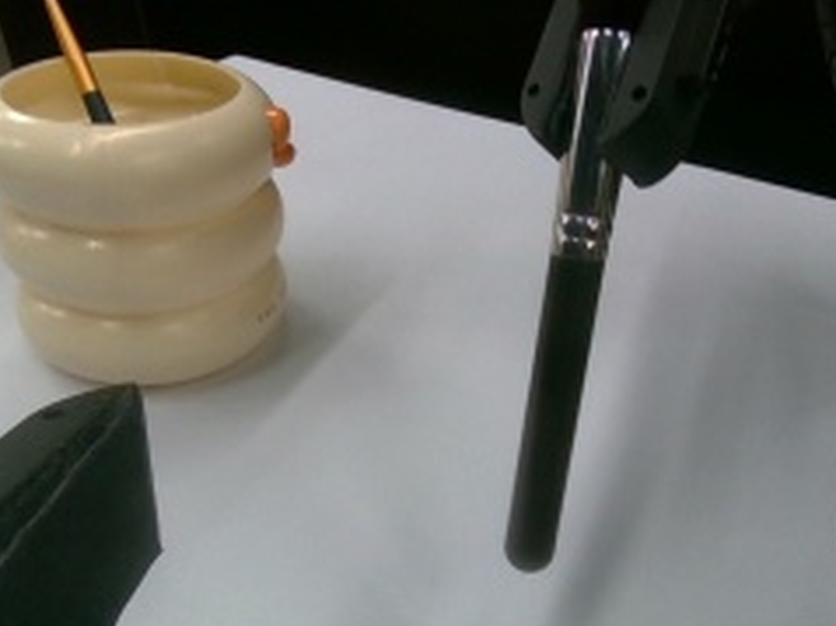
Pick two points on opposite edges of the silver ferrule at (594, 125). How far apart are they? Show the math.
Real span ≈ 4.6 cm
Edges: (581, 255), (605, 29)
Span in pixels = √((605 - 581)² + (255 - 29)²) = 227 px
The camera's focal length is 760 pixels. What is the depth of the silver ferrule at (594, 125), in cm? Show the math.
Distance = focal length × real span / span in pixels = 760 × 4.6 / 227 = 15.4 cm
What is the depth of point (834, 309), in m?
0.372
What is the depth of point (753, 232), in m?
0.430
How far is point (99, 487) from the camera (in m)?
0.079
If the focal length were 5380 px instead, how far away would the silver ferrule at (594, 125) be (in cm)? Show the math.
Distance = focal length × real span / span in pixels = 5380 × 4.6 / 227 = 109.0 cm
